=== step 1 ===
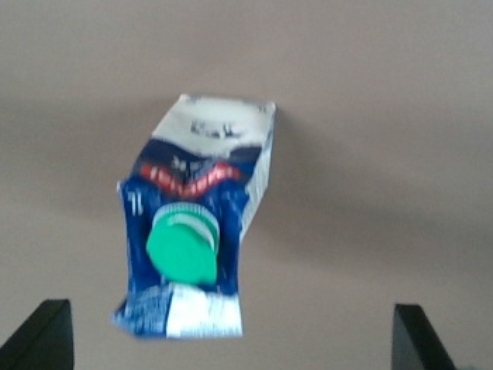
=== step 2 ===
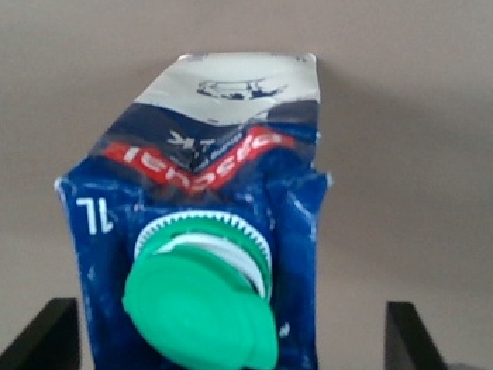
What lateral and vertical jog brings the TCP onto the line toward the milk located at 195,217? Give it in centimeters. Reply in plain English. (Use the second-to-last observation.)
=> Adjust 2.4 centimetres to the left and 0.5 centimetres up.
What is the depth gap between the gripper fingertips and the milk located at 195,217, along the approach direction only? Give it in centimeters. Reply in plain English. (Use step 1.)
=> Roughly 8.6 centimetres ahead of the tips.
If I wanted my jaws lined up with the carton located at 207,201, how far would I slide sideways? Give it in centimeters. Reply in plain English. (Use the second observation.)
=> Maybe 0.5 centimetres to the left.
